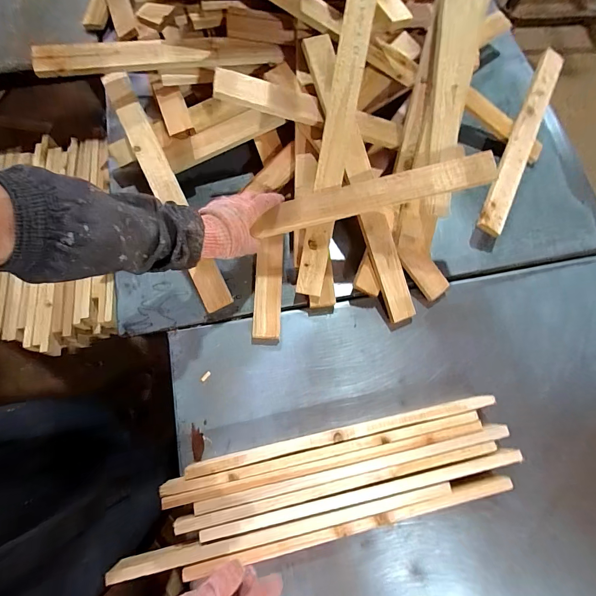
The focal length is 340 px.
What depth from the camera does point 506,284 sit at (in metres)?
0.653

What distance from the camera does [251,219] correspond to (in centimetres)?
53.2

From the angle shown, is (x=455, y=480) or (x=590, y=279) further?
(x=590, y=279)

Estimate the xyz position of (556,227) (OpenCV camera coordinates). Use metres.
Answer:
(0.523, -0.142, 0.681)

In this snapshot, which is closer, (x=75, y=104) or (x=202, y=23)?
(x=202, y=23)

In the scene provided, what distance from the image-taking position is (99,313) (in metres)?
0.709

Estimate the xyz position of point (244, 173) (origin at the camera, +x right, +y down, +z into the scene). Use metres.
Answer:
(-0.110, -0.257, 0.694)

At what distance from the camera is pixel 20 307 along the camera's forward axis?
0.718 metres

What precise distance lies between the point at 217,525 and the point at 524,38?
246.2 centimetres

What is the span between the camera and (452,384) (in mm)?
598

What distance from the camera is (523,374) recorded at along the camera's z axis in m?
0.604

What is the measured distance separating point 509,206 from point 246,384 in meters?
0.606

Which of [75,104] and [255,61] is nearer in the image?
[255,61]

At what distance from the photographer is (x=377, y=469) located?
1.675ft

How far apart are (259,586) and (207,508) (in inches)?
4.99

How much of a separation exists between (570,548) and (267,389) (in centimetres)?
53.3

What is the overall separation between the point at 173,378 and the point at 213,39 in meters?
0.627

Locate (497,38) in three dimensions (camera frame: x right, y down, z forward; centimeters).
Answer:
(46.7, -60.9, 78.8)

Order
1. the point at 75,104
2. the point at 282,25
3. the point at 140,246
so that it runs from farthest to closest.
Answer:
the point at 75,104 > the point at 282,25 > the point at 140,246

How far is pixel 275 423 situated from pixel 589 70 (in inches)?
90.88

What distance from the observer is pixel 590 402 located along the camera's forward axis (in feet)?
1.945

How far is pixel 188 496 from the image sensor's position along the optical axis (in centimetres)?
48.9

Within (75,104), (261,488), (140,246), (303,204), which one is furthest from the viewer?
(75,104)
